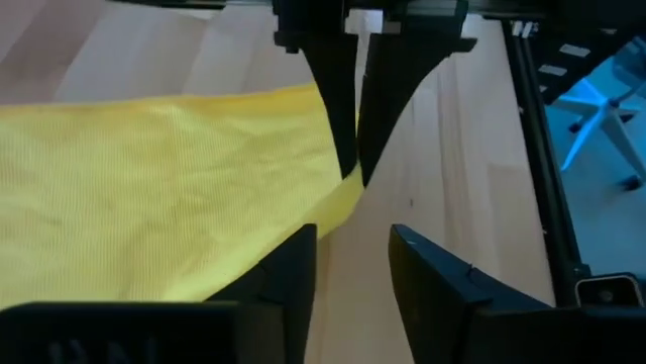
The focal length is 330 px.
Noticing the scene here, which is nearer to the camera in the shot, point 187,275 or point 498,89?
point 187,275

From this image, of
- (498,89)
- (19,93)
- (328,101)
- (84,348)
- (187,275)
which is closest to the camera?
(84,348)

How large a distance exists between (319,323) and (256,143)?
149mm

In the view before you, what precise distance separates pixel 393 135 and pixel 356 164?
16.5 centimetres

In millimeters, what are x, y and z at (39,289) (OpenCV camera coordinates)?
(-182, 66, 205)

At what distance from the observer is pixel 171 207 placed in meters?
0.241

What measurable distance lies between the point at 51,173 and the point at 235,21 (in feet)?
0.700

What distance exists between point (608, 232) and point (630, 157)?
33.4 cm

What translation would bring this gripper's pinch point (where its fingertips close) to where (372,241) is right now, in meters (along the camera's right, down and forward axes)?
(0.027, 0.025, 0.147)

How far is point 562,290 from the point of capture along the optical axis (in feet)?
0.872

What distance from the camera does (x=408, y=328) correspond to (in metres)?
0.088

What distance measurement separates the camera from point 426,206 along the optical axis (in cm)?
27.8

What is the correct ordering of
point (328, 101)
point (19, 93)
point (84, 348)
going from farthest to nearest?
point (19, 93), point (328, 101), point (84, 348)

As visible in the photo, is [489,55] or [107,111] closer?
[107,111]

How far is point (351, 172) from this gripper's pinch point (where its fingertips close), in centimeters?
4.9

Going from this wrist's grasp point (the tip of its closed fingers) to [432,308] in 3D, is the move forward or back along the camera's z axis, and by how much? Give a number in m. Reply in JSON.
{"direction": "back", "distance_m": 0.037}

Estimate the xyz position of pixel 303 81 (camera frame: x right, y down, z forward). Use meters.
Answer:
(-0.022, -0.099, 0.313)

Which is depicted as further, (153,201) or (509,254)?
(509,254)

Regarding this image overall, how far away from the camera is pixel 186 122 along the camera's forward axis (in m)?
0.266

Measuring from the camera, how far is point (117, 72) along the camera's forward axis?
28.1 cm

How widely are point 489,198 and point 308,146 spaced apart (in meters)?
0.168

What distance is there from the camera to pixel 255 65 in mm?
311

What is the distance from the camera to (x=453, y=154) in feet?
1.008

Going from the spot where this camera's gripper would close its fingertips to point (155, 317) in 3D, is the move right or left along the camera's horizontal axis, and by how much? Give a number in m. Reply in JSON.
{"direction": "left", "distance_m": 0.028}

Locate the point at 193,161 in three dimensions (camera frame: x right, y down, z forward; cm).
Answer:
(-10.5, -1.9, 25.7)

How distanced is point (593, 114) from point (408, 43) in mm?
1566

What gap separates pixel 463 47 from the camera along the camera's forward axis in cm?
12.5
